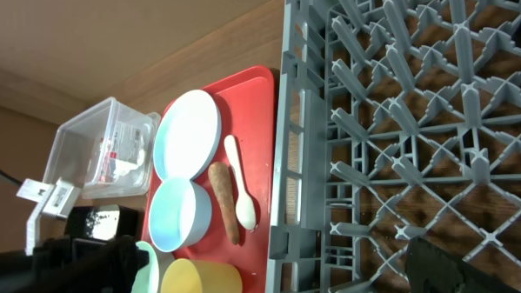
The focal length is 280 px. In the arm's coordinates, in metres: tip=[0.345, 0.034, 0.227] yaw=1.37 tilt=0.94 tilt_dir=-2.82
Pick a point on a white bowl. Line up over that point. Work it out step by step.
White bowl: at (180, 216)
Going straight down, the gripper lands at: (405, 250)
Error right in the picture ≈ -0.359 m
Error up in the picture ≈ 0.053 m
Picture right, in the arm's axes = (cos(yaw), sin(yaw)) = (cos(1.37), sin(1.37)) = (0.199, 0.980)
Picture up, in the arm's axes = (-sin(yaw), cos(yaw)) = (-0.980, 0.199)
Move = error right × picture right + error up × picture up = -0.359 × (0.199, 0.980) + 0.053 × (-0.980, 0.199) = (-0.123, -0.341) m
Goal = tip + move = (0.345, 0.034) + (-0.123, -0.341) = (0.222, -0.307) m
Length of the move = √((-0.123)² + (-0.341)²) = 0.363 m
Lined up already (within 0.02 m)? 0.363 ≥ 0.02, so no
